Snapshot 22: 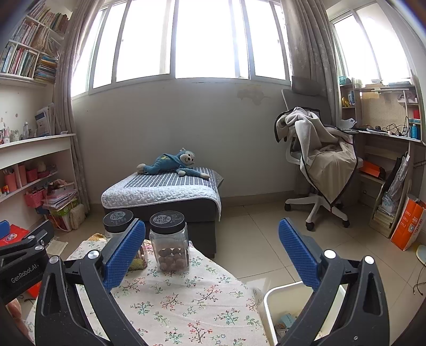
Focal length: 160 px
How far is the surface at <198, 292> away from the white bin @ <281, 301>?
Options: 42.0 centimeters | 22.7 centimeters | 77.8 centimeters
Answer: 22.7 centimeters
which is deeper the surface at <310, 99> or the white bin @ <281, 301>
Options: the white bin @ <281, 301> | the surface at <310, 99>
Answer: the surface at <310, 99>
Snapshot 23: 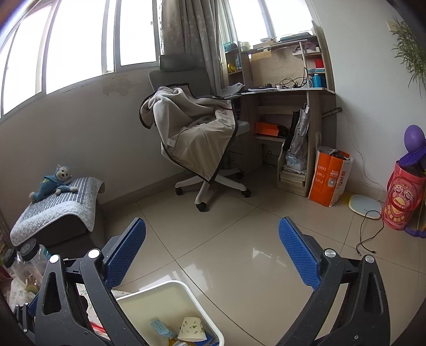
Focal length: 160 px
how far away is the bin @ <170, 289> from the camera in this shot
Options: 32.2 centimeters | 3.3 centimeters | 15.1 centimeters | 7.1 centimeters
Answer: 32.2 centimeters
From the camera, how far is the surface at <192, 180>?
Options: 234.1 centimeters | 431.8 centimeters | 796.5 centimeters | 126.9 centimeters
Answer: 126.9 centimeters
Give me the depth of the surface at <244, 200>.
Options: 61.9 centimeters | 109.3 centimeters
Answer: 109.3 centimeters
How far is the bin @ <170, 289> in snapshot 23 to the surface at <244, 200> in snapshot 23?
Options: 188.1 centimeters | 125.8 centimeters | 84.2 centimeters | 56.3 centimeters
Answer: 84.2 centimeters
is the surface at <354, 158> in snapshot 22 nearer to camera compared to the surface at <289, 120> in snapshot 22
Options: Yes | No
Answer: Yes
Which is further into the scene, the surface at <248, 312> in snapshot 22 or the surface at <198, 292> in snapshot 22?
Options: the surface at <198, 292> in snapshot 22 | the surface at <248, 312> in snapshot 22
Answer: the surface at <198, 292> in snapshot 22
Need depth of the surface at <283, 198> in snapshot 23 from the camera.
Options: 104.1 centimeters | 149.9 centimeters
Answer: 104.1 centimeters
